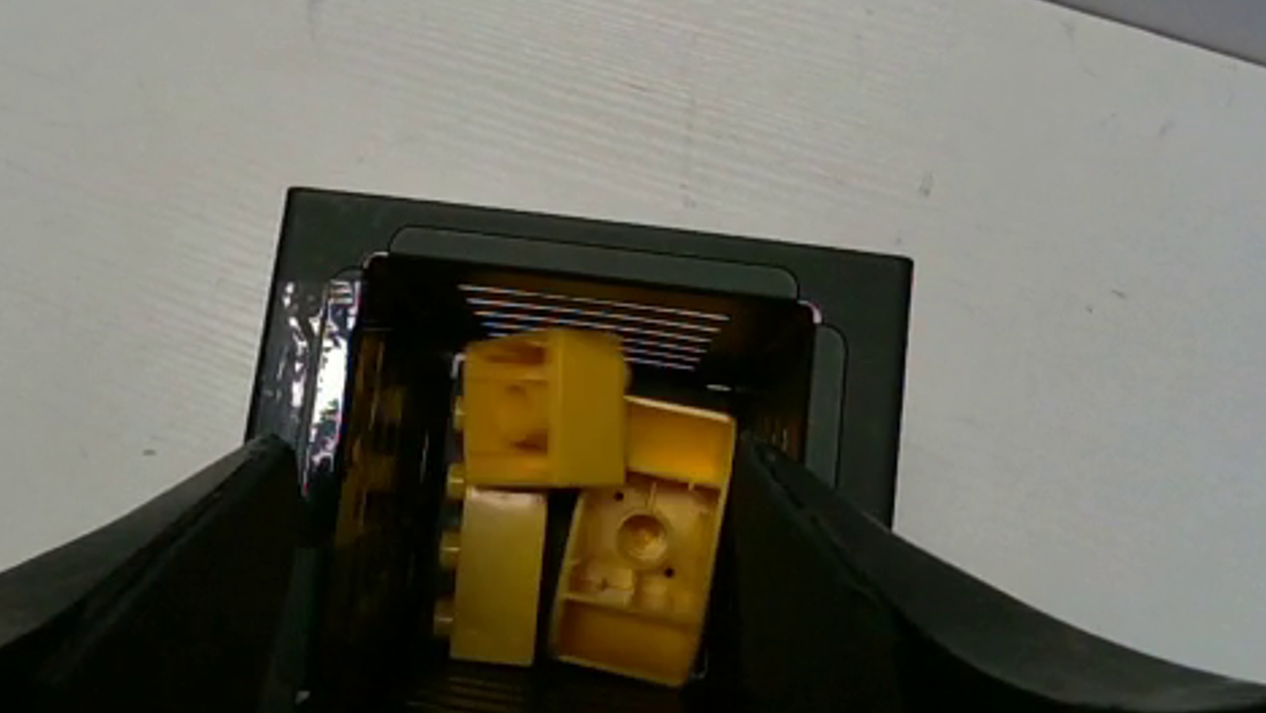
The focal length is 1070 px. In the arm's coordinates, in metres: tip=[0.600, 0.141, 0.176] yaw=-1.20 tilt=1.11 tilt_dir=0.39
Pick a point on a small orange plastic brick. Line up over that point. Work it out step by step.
Small orange plastic brick: at (543, 391)
Spot straight below the gripper: (541, 505)
Error right in the picture ≈ 0.001 m
Error up in the picture ≈ 0.022 m
Picture right, in the arm's axes = (cos(yaw), sin(yaw)) = (cos(-1.20), sin(-1.20)) = (0.362, -0.932)
Picture up, in the arm's axes = (-sin(yaw), cos(yaw)) = (0.932, 0.362)
Move = error right × picture right + error up × picture up = 0.001 × (0.362, -0.932) + 0.022 × (0.932, 0.362) = (0.021, 0.007) m
Goal = tip + move = (0.600, 0.141) + (0.021, 0.007) = (0.621, 0.148) m
Length of the move = √(0.021² + 0.007²) = 0.022 m
Lined up before moving (within 0.02 m)? 0.022 ≥ 0.02, so no
